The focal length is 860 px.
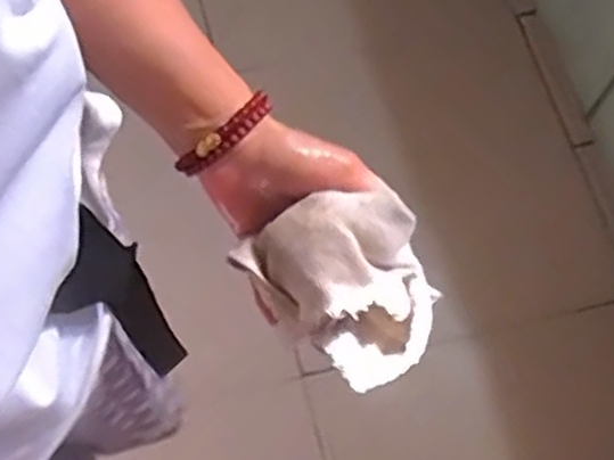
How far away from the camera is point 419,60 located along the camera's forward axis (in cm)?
181.8

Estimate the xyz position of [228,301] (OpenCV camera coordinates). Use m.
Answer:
(-0.132, 0.120, 1.443)

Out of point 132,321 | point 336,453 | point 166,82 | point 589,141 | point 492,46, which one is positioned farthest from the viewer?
point 492,46

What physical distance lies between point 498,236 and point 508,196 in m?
0.084

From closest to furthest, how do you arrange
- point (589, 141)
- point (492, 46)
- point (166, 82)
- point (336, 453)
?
point (166, 82) → point (336, 453) → point (589, 141) → point (492, 46)

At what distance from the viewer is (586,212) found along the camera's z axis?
1609 mm

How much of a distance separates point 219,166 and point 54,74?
19.8 cm

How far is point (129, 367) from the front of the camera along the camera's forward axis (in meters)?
0.685

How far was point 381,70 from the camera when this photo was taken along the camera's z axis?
183.5 cm

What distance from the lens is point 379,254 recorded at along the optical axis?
523 mm

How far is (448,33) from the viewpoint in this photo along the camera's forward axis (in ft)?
5.879

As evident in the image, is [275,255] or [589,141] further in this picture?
[589,141]

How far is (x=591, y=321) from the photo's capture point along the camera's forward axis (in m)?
1.570

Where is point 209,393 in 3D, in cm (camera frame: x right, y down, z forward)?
(-16.2, 27.0, 141.5)

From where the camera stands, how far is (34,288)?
0.364 metres

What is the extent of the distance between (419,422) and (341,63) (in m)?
0.782

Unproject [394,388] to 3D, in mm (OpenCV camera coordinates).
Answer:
(150, 272, 1482)

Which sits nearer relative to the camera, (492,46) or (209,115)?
(209,115)

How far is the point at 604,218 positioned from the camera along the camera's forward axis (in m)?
1.572

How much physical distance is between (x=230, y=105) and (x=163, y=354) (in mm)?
268

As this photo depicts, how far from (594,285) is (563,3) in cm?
51.3

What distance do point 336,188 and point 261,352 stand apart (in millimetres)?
951

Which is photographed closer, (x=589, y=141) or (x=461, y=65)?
(x=589, y=141)
